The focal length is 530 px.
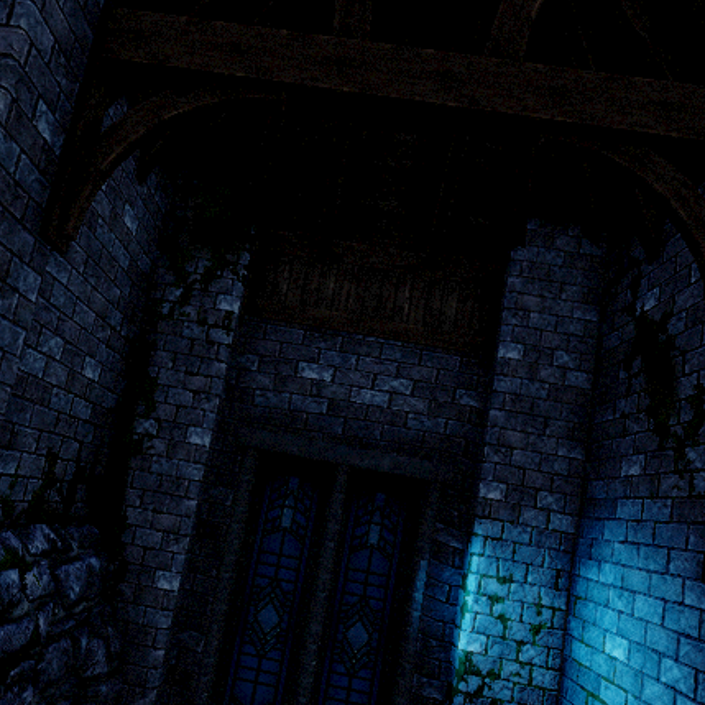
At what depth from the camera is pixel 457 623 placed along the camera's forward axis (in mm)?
5121

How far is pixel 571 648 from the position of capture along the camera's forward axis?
504cm

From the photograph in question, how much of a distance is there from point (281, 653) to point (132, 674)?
1.56 m

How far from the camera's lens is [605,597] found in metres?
4.71

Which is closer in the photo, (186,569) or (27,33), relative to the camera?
(27,33)

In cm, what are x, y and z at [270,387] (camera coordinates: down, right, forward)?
(42, -94, 581)

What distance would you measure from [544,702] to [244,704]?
3.04 meters

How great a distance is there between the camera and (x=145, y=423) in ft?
17.5

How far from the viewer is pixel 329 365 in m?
5.92

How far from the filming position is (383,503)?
5.86 metres

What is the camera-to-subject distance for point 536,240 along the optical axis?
618 centimetres

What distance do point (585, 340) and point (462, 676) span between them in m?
3.64

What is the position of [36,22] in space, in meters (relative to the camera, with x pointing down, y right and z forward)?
(-1.84, -1.80, 3.08)

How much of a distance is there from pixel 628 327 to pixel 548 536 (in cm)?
220

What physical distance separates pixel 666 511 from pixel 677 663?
1089mm

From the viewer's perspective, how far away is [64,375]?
4.30 metres

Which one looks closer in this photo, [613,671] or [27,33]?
[27,33]

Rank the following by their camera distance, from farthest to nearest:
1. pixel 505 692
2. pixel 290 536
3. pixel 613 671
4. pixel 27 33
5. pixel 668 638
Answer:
pixel 290 536 → pixel 505 692 → pixel 613 671 → pixel 668 638 → pixel 27 33

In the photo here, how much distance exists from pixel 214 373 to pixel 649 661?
4566 mm

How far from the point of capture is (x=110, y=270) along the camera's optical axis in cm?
494

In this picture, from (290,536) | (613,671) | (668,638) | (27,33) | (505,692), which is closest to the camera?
(27,33)

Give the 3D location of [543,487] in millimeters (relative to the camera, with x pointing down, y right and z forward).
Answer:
(1404, 1904, 5396)

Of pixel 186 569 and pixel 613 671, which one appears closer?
pixel 613 671
